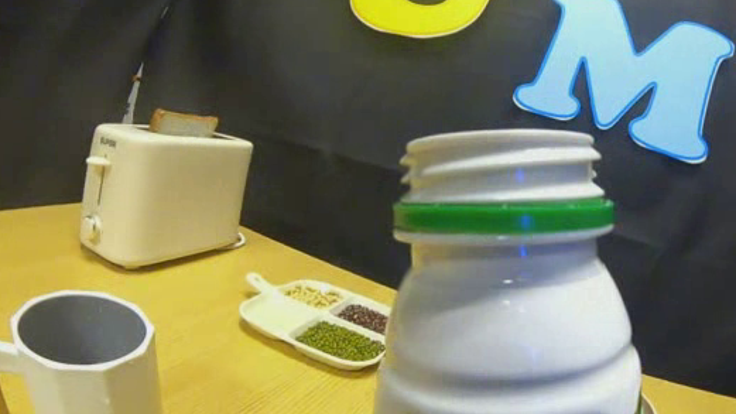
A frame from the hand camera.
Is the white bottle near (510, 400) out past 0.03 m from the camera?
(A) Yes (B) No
(A)
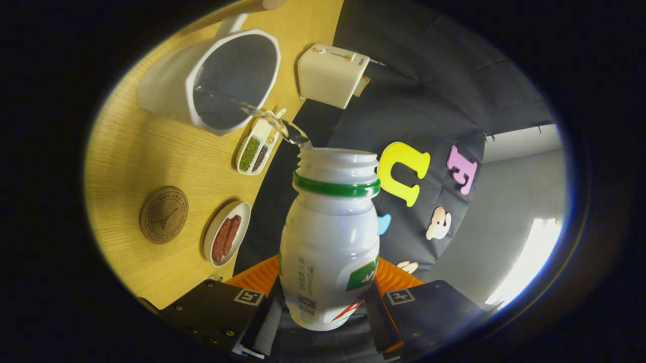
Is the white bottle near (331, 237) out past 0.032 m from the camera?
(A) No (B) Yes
(B)
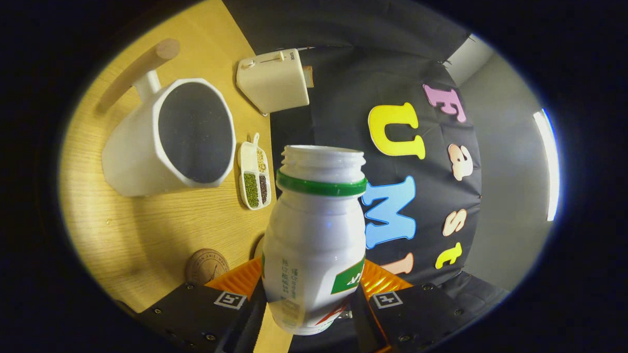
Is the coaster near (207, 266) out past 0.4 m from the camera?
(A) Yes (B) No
(B)
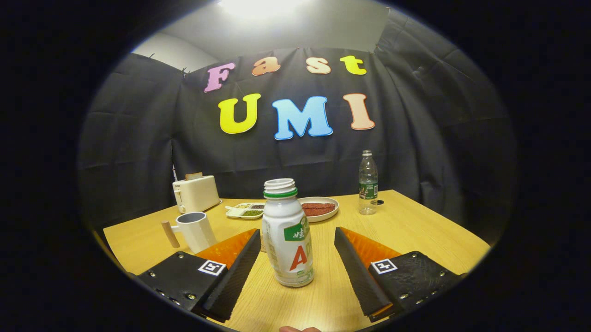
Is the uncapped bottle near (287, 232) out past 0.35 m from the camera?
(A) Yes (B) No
(B)
